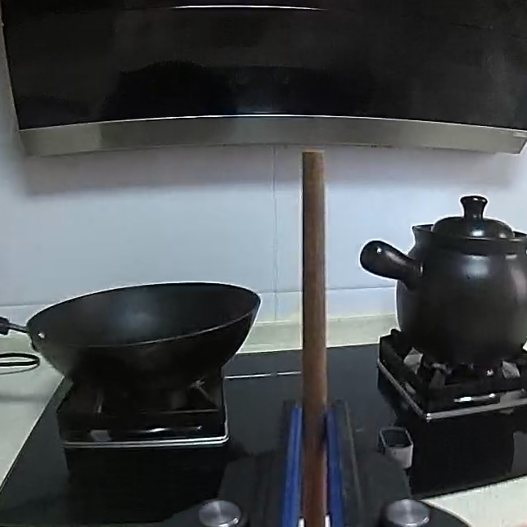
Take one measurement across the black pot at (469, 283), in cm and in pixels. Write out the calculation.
True span ≈ 20.8 cm
Edges: (433, 226), (498, 362)
Span in pixels = sqrt((498 - 433)^2 + (362 - 226)^2) = 151 px
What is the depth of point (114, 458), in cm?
53.6
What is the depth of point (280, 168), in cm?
89.4
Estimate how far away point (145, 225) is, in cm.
86.6
